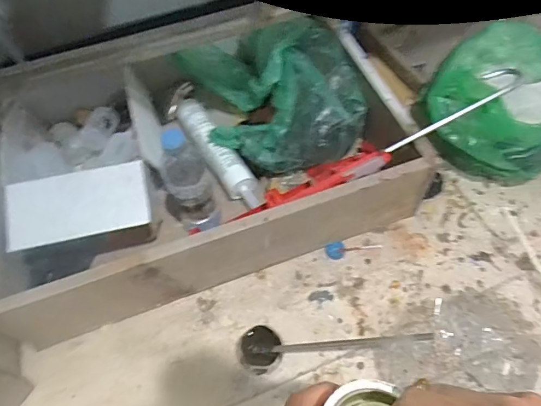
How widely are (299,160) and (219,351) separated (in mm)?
322

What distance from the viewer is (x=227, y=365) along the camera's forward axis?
1.989 feet

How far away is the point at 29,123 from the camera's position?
2.439ft

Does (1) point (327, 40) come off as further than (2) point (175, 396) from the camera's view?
Yes

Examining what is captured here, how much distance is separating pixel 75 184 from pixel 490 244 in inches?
25.53

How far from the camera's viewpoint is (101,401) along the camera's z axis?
599mm

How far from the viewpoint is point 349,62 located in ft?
2.311

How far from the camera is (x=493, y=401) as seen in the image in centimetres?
23.4

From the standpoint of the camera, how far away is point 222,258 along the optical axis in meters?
0.602

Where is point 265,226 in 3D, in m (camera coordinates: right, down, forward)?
(-0.006, 0.031, 0.566)

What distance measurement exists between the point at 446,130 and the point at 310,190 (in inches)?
10.71

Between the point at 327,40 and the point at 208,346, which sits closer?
the point at 208,346

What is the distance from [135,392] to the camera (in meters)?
0.598

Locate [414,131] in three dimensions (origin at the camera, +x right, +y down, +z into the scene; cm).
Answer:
(21.0, -10.5, 62.4)

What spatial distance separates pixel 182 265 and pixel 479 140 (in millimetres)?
504

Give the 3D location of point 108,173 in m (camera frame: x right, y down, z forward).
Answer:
(-0.231, -0.043, 0.612)

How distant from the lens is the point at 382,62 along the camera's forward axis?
894 millimetres

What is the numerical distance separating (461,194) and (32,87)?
2.510 ft

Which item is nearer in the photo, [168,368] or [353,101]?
[168,368]

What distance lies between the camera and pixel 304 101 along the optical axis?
2.315ft

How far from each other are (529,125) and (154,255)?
0.597 m
